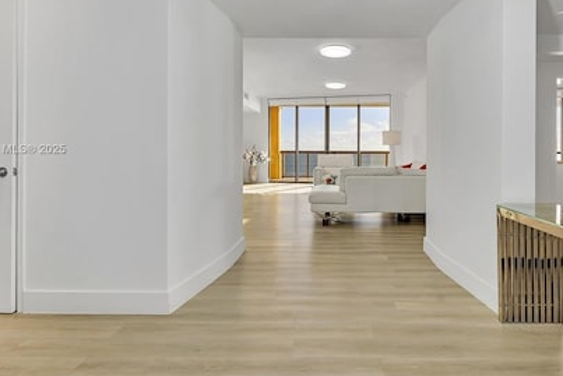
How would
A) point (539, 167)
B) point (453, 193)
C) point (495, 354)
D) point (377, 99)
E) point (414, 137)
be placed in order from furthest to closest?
point (377, 99)
point (414, 137)
point (539, 167)
point (453, 193)
point (495, 354)

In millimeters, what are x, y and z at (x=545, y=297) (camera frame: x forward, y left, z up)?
(2633, -1572, -649)

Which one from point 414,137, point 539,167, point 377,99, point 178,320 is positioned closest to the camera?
point 178,320

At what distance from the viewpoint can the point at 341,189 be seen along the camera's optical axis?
20.8 ft

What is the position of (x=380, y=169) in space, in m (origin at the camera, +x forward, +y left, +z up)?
(6.15, -1.36, 0.25)

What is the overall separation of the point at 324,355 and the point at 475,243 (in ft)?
4.76

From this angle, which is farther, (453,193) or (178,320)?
(453,193)

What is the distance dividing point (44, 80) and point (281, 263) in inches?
91.4

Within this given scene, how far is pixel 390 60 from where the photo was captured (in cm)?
739

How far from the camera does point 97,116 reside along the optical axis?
3.04 metres

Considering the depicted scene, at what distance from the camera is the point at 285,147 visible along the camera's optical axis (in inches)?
521

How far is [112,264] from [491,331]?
233 centimetres

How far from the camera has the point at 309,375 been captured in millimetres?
2148

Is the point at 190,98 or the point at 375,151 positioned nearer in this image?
the point at 190,98

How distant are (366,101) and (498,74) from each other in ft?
31.7

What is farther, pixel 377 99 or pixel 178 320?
pixel 377 99

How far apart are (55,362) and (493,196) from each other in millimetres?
2595

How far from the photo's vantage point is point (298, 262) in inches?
167

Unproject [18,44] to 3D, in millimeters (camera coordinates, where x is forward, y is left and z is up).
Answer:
(3058, 1649, 923)

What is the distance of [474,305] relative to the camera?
2945mm

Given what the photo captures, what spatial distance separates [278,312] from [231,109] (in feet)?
6.48

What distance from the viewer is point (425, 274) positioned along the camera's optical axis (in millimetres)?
3696

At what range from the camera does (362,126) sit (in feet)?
41.3
